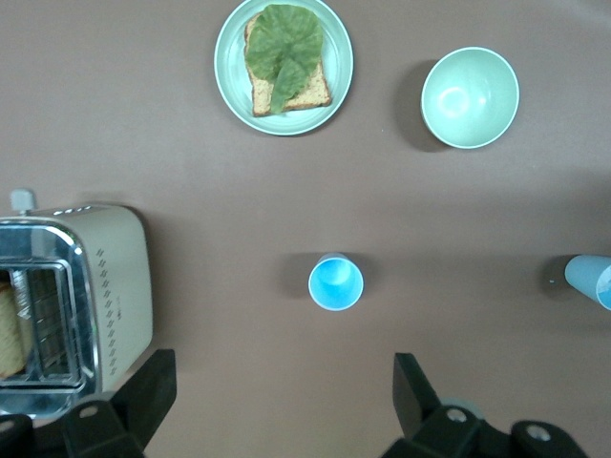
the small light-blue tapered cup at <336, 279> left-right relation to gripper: right
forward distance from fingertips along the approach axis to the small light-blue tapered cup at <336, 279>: 0.425 m
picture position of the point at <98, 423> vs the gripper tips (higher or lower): lower
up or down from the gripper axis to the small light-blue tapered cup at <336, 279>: down
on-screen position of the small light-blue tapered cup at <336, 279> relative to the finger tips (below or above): above
